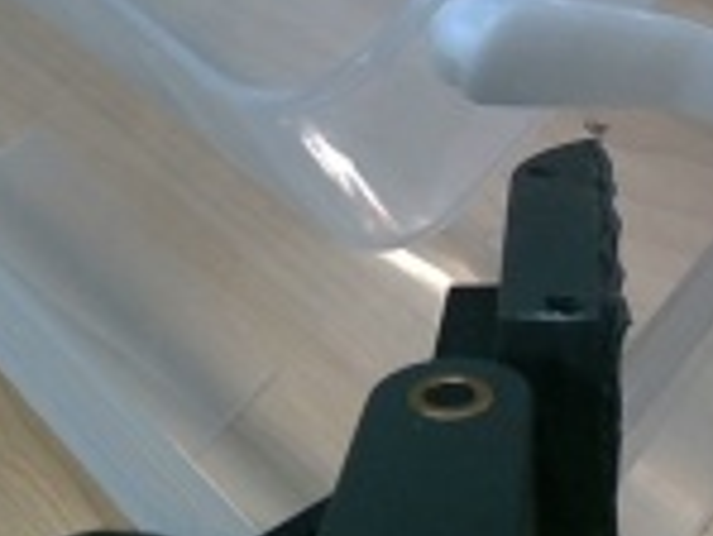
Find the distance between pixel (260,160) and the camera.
Depth: 10.3 inches.
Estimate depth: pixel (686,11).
Maybe 9.8 inches.
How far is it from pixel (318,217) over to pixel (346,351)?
~1.3 inches
